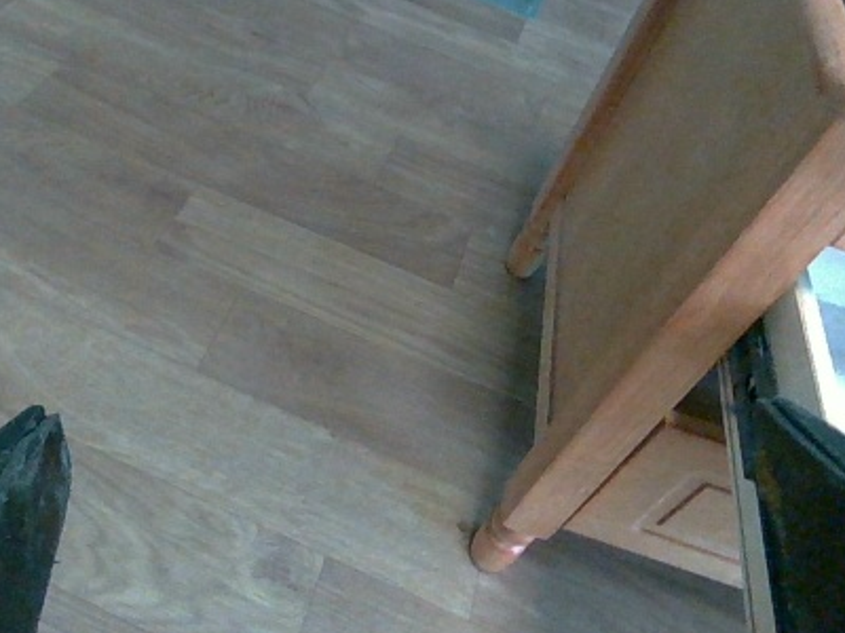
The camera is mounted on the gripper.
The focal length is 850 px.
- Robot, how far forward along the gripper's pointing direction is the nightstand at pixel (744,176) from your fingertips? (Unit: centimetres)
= 29.8
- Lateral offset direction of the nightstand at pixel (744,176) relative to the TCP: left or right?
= right
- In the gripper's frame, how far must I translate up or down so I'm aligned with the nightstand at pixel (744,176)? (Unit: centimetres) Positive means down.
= 9.7
